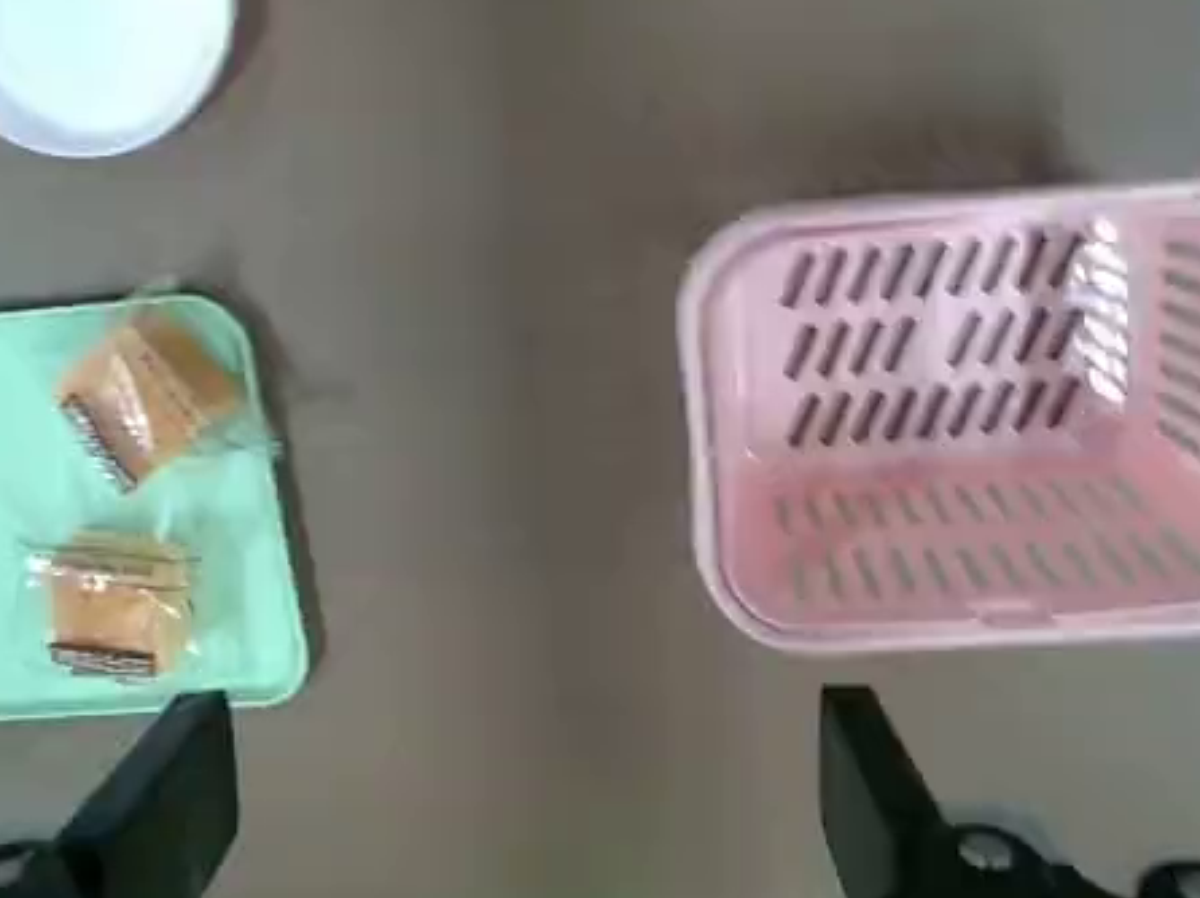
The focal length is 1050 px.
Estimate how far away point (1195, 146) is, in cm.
54.5
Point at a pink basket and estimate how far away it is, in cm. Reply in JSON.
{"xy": [999, 420], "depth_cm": 58.7}
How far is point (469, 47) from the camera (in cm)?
56.2
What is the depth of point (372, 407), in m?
0.616
